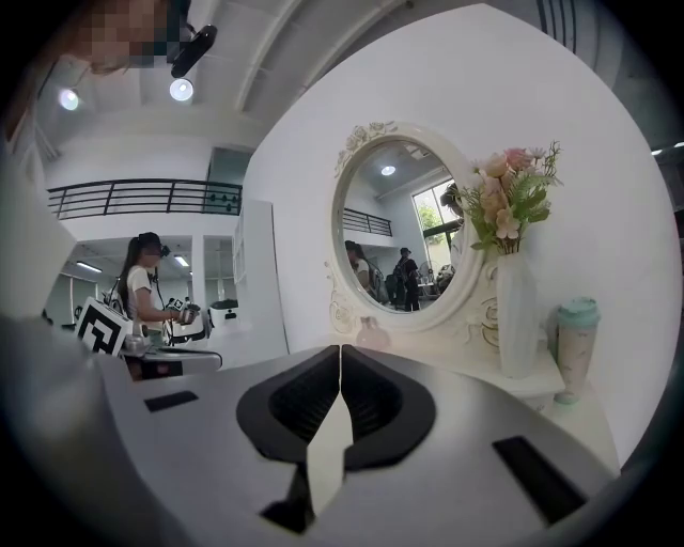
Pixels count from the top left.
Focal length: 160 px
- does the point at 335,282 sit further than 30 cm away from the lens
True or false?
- True
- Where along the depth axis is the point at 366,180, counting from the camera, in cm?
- Approx. 54.4 cm
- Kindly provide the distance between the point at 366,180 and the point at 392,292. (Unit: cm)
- Approx. 40.8 cm
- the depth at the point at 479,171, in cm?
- Approx. 18.3 cm
